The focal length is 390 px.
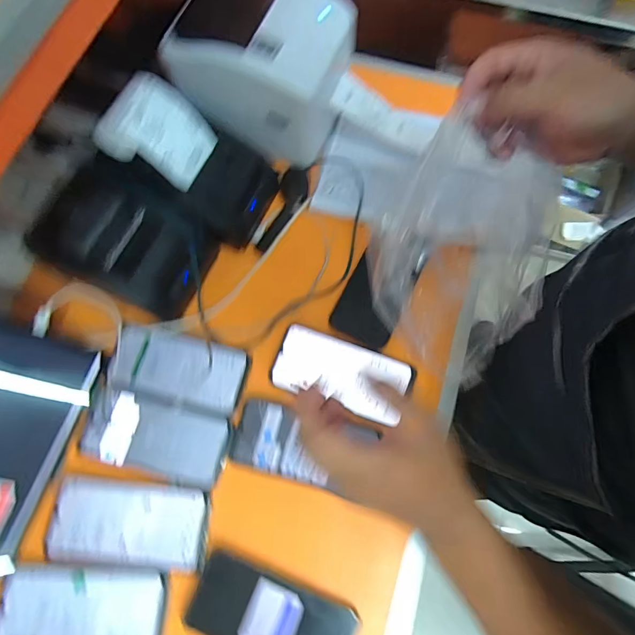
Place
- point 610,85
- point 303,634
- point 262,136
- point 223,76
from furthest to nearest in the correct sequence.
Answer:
point 262,136 > point 223,76 > point 303,634 > point 610,85

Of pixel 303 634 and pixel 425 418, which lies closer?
pixel 425 418

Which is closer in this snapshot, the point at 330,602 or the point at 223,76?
the point at 330,602

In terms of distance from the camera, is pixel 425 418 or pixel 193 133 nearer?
pixel 425 418

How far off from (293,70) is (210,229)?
0.222 metres

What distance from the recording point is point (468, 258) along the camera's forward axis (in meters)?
0.437

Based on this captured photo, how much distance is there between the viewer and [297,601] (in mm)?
407

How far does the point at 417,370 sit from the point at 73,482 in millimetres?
419

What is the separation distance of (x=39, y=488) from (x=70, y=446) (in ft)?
0.164

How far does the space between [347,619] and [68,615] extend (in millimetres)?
289

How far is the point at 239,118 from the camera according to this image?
0.505 metres

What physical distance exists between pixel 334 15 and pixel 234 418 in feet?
1.725

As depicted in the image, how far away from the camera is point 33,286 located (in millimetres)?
507

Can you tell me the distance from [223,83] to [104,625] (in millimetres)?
613

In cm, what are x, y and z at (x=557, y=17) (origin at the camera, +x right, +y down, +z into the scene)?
(46.1, -57.6, 75.0)

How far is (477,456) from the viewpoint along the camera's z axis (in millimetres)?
532

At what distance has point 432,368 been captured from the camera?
47.4cm

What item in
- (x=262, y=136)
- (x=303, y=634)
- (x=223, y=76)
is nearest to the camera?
(x=303, y=634)

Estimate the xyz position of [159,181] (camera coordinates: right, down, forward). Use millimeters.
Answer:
(-188, -162, 465)

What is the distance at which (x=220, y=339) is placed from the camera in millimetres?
501

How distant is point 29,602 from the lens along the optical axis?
403 millimetres

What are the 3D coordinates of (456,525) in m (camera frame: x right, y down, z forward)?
(0.099, 0.148, 0.278)

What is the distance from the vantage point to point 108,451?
453 mm
